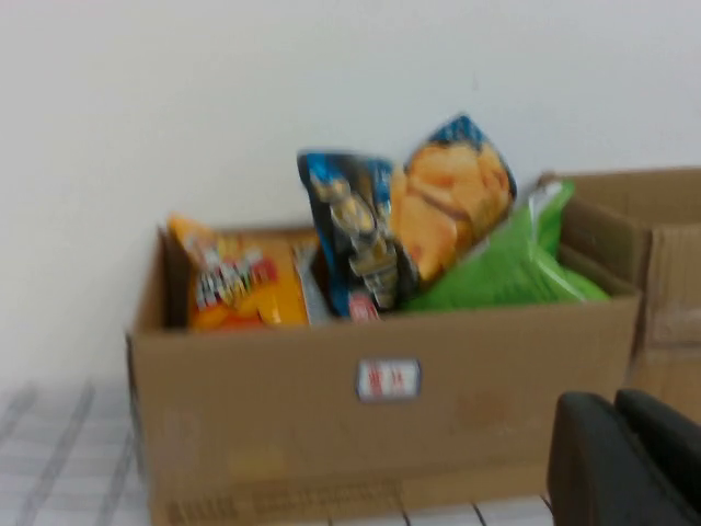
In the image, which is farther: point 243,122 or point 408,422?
point 243,122

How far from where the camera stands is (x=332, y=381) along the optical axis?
39.6 centimetres

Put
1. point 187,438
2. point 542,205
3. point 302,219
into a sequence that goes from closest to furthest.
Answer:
point 187,438, point 542,205, point 302,219

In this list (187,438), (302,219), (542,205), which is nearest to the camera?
(187,438)

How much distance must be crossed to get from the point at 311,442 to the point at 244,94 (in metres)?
0.28

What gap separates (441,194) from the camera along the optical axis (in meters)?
0.52

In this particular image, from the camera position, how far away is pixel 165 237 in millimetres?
550

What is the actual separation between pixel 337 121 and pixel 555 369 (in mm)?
269

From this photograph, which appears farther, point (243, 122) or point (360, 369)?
point (243, 122)

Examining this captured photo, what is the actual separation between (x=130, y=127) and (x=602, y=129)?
1.338 ft

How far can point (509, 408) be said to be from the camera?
17.11 inches

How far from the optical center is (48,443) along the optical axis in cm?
52.3

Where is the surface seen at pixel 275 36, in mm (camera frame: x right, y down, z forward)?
(-56, -185, 523)

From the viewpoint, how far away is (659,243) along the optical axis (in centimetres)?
43.5

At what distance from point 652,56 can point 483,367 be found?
0.35m

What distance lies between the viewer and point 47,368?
602mm

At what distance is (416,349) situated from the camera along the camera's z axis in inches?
15.64

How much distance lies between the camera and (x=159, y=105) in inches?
20.79

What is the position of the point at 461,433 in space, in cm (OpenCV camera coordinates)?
(7.6, 10.6, 43.7)

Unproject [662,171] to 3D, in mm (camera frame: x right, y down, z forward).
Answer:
(290, -92, 614)

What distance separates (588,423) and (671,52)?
58.9 centimetres

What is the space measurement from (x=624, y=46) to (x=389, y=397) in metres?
0.38

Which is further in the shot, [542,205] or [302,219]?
[302,219]
